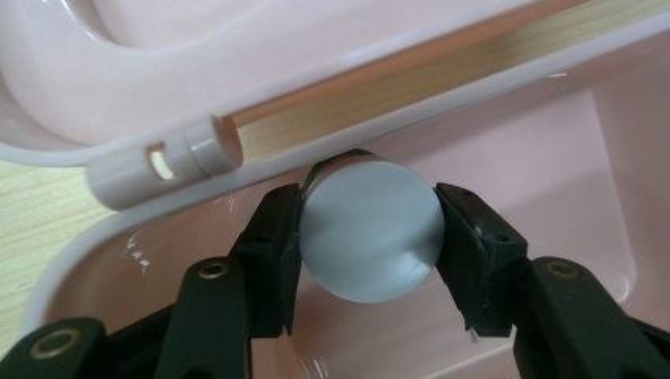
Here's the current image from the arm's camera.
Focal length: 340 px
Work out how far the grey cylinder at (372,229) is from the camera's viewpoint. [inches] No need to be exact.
It's roughly 3 inches from the lens.

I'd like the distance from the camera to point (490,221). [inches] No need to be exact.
About 3 inches from the camera.

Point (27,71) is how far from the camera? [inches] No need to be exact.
It's 3 inches away.

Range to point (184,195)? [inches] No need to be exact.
Depth: 2 inches.

